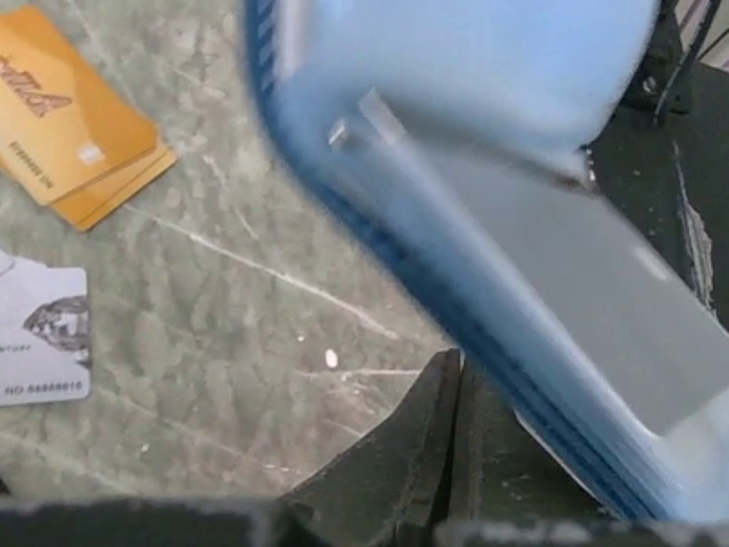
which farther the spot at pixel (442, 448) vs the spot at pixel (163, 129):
The spot at pixel (163, 129).
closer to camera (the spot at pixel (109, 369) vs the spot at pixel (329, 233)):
The spot at pixel (109, 369).
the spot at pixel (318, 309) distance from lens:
0.356 metres.
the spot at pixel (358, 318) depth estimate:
0.359 metres.
